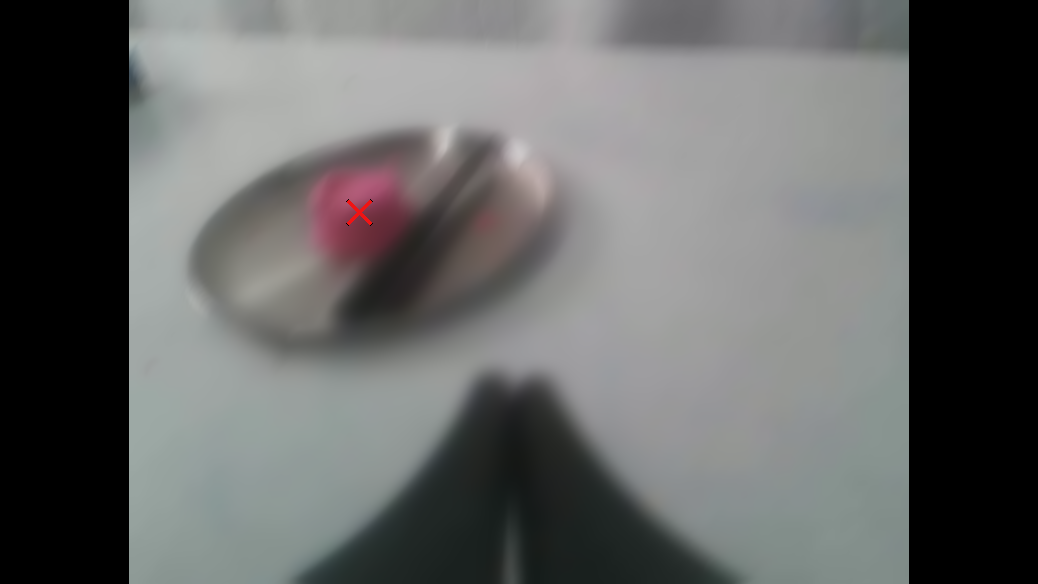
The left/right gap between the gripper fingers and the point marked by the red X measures nine centimetres to the left.
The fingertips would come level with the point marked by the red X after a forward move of thirty-two centimetres.
